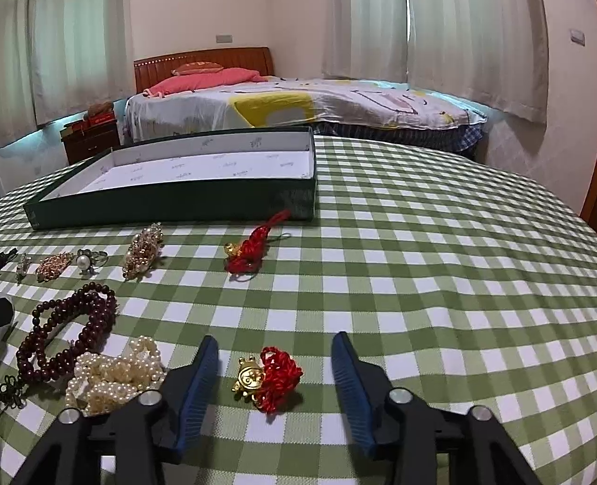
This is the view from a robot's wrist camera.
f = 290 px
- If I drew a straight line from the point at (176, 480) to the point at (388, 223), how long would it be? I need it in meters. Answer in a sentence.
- distance from the point at (176, 480) to the point at (388, 223) is roughly 0.220 meters
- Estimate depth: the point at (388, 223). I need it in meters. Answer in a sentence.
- Relative to the camera, the point at (388, 223) sits at a depth of 0.226 meters.
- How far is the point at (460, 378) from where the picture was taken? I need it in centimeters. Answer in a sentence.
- Along the camera's viewing axis, the point at (460, 378) is 10.8 centimeters out.
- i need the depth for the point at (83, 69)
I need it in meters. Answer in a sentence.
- The z-distance from the camera to the point at (83, 69) is 1.513 meters.
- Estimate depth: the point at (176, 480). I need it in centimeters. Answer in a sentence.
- The point at (176, 480) lies at roughly 6.9 centimeters from the camera.
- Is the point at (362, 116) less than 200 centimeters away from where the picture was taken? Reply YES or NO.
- YES
